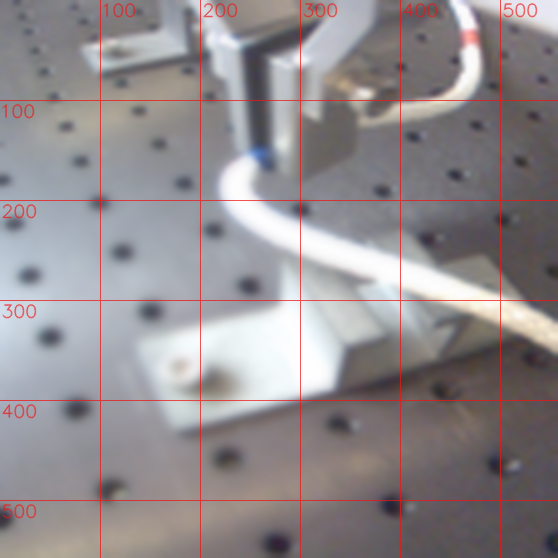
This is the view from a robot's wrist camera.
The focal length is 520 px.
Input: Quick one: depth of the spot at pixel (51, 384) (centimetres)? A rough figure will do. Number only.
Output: 14
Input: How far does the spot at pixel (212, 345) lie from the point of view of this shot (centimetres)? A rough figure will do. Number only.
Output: 14
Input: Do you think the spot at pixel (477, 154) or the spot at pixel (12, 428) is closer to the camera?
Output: spot at pixel (12, 428)
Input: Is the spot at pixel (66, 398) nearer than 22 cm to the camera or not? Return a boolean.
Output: True
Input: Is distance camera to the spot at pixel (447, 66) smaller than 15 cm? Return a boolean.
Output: False
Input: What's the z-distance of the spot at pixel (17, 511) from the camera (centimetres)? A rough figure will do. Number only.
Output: 12
